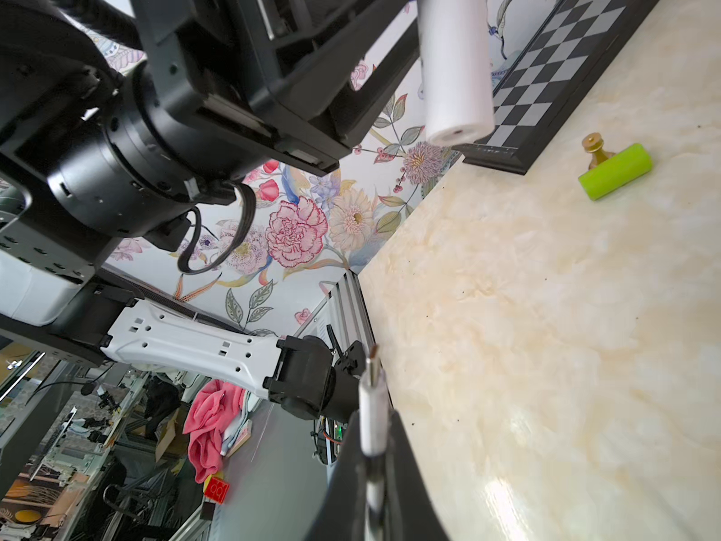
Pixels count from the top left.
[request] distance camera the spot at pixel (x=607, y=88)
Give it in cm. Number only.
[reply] 37.6
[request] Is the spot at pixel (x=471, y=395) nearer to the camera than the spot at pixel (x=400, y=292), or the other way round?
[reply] spot at pixel (x=471, y=395)
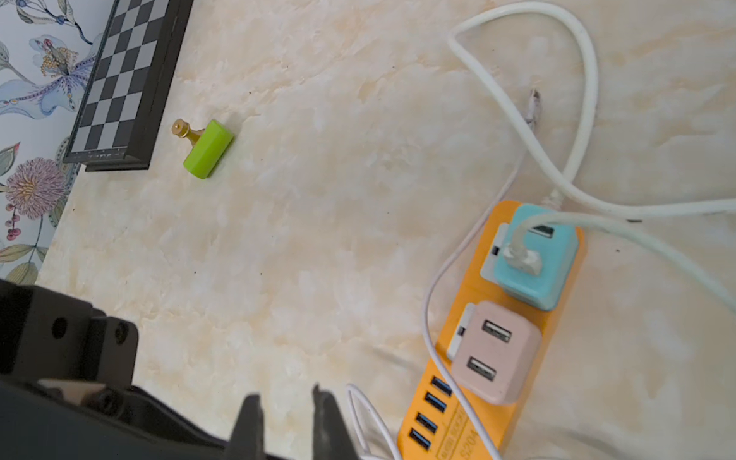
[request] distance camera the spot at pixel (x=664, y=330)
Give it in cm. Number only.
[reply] 26.5
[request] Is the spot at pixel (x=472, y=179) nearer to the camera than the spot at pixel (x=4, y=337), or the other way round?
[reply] spot at pixel (x=4, y=337)
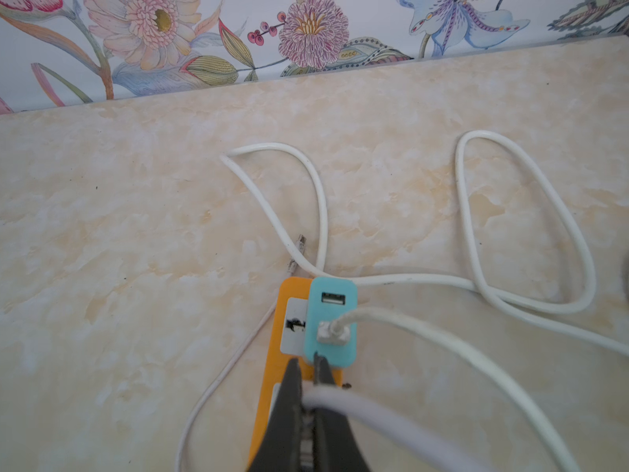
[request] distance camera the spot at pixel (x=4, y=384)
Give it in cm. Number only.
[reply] 19.2
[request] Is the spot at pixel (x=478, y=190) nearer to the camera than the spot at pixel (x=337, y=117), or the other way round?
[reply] spot at pixel (x=478, y=190)
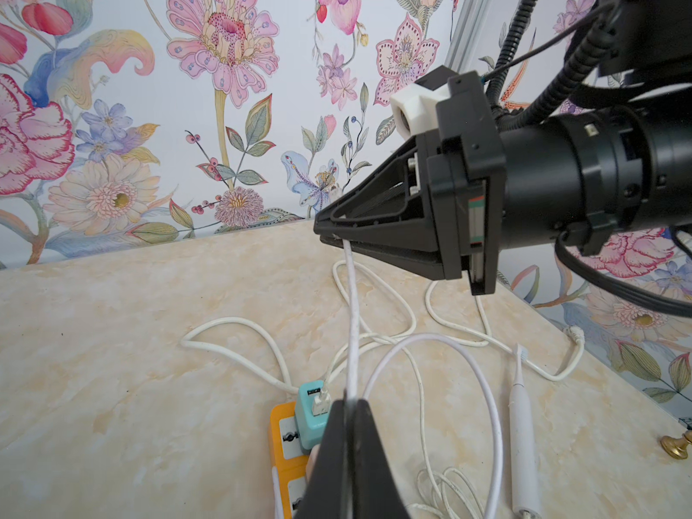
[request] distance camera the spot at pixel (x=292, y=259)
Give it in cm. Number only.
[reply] 52.2
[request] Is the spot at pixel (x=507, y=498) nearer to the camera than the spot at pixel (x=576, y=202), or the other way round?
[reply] spot at pixel (x=576, y=202)
